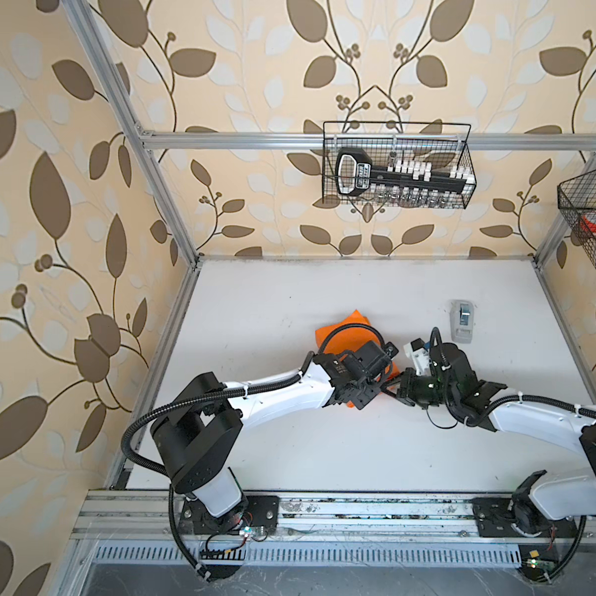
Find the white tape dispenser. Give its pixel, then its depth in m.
(462, 311), 1.023 m
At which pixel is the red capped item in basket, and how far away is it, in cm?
(591, 221), 88.8 cm
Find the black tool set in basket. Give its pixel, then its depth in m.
(354, 175), 0.861 m
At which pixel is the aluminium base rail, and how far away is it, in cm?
(120, 528), 74.2 cm
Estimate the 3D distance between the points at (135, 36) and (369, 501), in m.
1.113
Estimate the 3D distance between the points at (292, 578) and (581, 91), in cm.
121.3
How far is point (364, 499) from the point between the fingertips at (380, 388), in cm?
23.6
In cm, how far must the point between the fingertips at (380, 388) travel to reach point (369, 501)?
23.8
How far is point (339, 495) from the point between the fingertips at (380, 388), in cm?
24.4
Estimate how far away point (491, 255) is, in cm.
125.0
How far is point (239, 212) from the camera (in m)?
1.121
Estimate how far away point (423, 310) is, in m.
1.086
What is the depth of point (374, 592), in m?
0.678
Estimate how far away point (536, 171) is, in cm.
100.9
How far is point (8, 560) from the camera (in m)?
0.612
